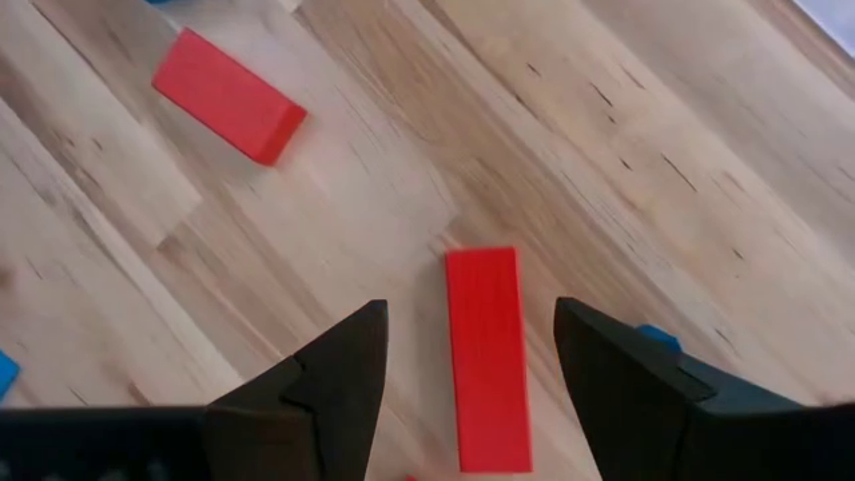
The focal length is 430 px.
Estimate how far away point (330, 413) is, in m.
0.066
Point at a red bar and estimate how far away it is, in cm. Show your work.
Location: (484, 353)
Endpoints: (451, 364), (527, 358)
Apparent size = √((527 - 451)² + (364 - 358)²) = 76 px
True size ≈ 2.9 cm
Distance from the camera = focal length · true size / apparent size = 430 · 2.9 / 76 = 16.4 cm
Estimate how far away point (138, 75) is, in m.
0.202
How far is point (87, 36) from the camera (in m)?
0.205
